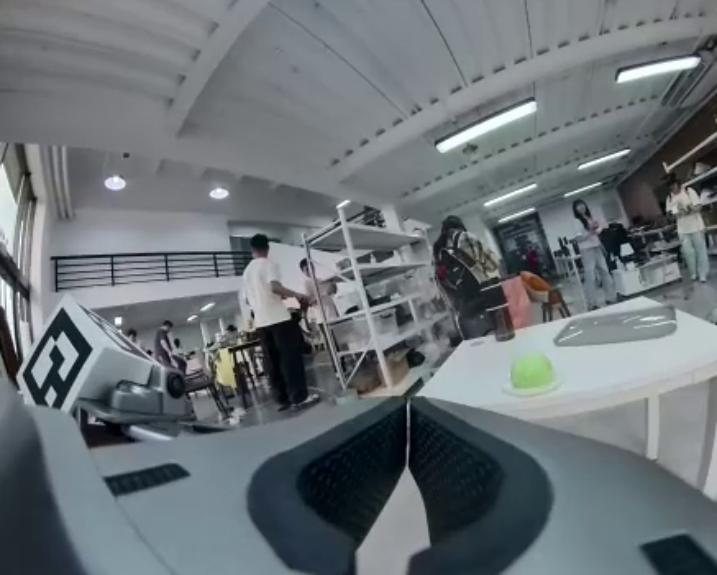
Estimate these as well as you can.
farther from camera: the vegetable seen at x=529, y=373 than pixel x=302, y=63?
no
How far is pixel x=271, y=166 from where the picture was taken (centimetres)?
around 253.0 centimetres
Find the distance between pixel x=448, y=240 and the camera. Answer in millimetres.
around 1739 millimetres
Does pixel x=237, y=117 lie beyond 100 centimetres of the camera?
yes
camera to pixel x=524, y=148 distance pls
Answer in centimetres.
around 314.2 centimetres
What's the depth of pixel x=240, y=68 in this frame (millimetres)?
around 1427 millimetres
